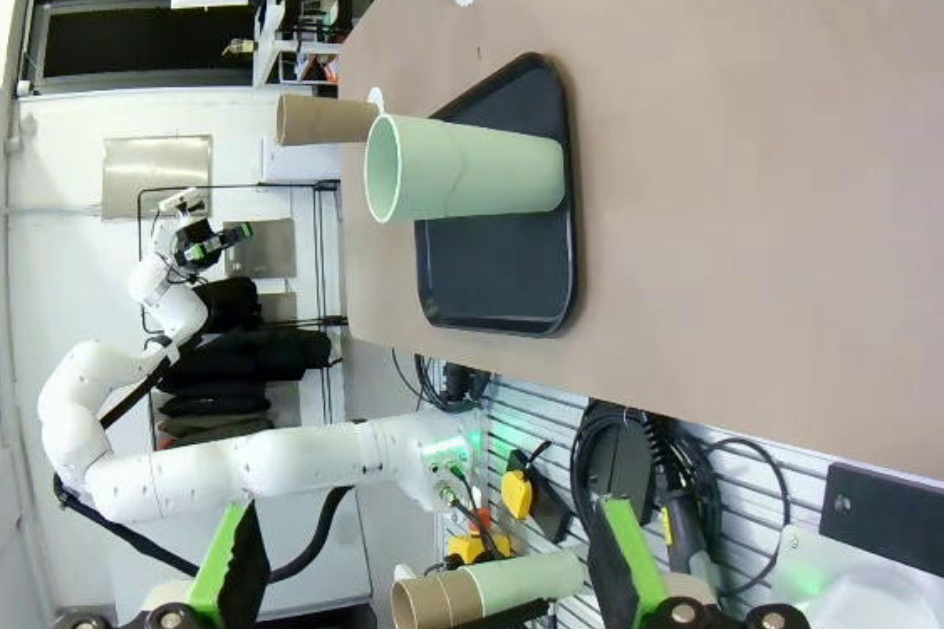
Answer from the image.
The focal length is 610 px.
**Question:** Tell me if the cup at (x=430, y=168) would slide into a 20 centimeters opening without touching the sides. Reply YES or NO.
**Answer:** YES.

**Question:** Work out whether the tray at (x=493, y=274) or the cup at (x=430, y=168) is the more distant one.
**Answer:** tray

